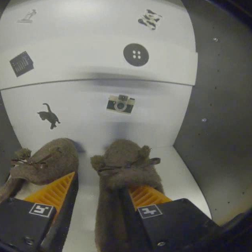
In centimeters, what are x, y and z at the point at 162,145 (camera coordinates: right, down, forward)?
(8.5, 4.9, 28.8)

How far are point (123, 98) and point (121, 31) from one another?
122 millimetres

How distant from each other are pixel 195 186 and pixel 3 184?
0.346m

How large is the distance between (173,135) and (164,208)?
0.739ft

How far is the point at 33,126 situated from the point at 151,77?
0.222 metres

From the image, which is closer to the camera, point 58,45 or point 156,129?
point 58,45

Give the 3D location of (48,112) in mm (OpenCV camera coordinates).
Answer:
(-124, -26, 184)

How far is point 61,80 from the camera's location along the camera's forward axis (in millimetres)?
160

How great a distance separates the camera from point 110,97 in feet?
0.641

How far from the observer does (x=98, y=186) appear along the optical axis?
7.42 inches

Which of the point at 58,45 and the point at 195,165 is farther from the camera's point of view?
the point at 195,165

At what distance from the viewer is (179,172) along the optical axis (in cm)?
23.0

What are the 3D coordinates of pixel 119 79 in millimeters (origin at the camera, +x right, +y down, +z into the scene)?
(-7, -79, 181)

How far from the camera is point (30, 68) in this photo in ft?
0.440

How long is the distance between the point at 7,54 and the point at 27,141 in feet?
0.645

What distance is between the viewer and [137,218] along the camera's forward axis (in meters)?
0.065

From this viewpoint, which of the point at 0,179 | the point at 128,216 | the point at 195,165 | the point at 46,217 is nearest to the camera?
the point at 46,217

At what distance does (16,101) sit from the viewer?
15.5cm

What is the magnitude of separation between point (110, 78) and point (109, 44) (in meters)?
0.057

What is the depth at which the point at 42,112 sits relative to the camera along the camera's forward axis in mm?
181

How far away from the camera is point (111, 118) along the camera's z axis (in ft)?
0.717

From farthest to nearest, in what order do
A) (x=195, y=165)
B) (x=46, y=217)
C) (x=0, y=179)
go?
1. (x=195, y=165)
2. (x=0, y=179)
3. (x=46, y=217)

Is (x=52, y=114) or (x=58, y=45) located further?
(x=52, y=114)
